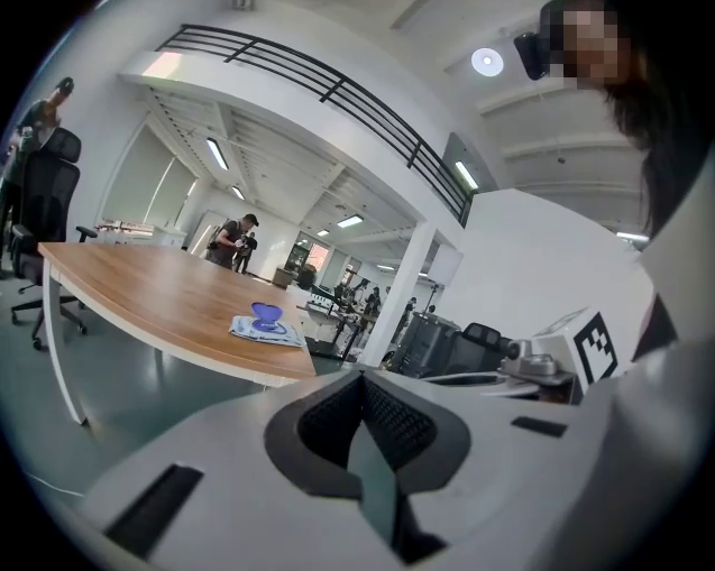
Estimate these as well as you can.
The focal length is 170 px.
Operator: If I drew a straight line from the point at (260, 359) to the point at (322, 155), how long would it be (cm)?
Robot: Best guess: 275.7 cm.
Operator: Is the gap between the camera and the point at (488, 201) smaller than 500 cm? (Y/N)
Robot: Y
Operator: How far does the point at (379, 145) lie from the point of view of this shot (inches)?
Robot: The point at (379, 145) sits about 69.5 in away.
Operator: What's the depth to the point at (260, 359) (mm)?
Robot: Estimated at 352 mm.
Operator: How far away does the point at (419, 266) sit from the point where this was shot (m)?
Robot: 2.424 m or so.
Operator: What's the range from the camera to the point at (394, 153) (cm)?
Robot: Close to 208.7 cm.
